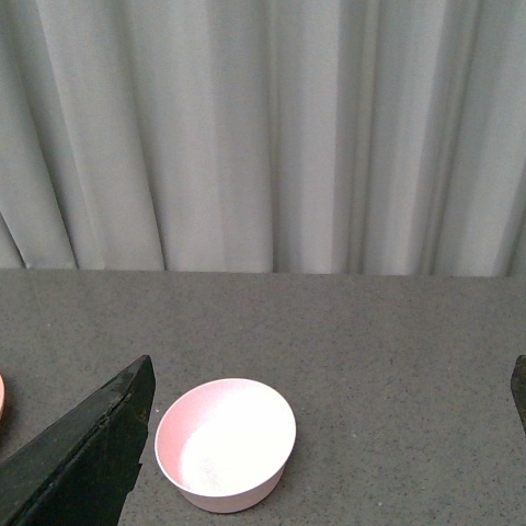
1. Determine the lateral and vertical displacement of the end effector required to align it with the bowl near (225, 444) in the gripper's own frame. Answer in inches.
Left by 2.8 in, down by 11.4 in
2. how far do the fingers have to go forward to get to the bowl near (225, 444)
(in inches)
About 8.0 in
